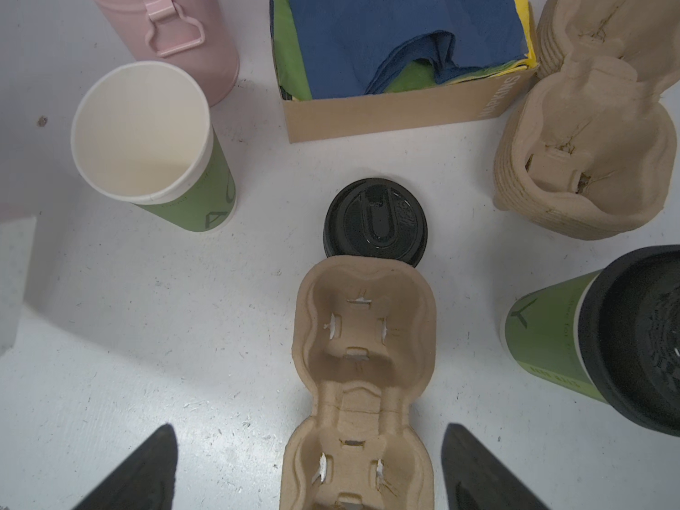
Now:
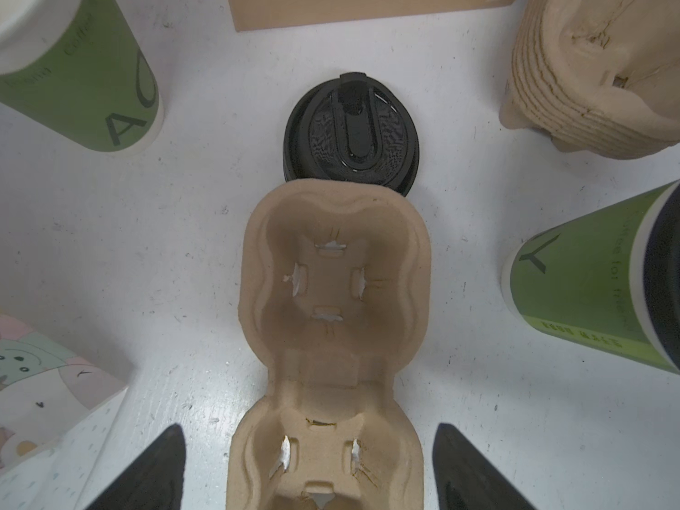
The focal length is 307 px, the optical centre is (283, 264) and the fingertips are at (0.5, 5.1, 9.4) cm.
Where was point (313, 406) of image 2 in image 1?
[346, 427]
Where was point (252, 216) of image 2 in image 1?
[303, 282]
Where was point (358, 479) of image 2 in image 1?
[381, 493]
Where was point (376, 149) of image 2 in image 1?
[393, 232]
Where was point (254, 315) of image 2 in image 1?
[303, 354]
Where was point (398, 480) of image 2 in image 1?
[413, 490]
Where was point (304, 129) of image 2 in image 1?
[340, 217]
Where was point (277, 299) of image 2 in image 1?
[319, 342]
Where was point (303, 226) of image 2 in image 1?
[339, 288]
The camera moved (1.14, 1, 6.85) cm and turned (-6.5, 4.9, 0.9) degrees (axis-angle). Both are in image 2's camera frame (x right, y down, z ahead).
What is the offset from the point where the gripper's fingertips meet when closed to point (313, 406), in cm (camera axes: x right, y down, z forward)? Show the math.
In image 1: (346, 427)
Lens distortion: small, but non-square pixels can throw off triangulation
Depth ≈ 16.6 cm
Right of the camera ≈ 1.6 cm
Down from the camera ≈ 7.2 cm
Offset = (right, down, depth) - fingertips = (1.6, 7.2, 16.6) - (0.5, 5.1, 9.4) = (1.1, 2.1, 7.2) cm
Between the fingers? no
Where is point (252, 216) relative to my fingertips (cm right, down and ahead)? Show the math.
In image 1: (303, 282)
Lens distortion: small, but non-square pixels can throw off triangulation
Depth ≈ 16.6 cm
Right of the camera ≈ -1.7 cm
Down from the camera ≈ -2.4 cm
Offset = (right, down, depth) - fingertips = (-1.7, -2.4, 16.6) - (0.5, 5.1, 9.4) = (-2.2, -7.5, 7.2) cm
Between the fingers? no
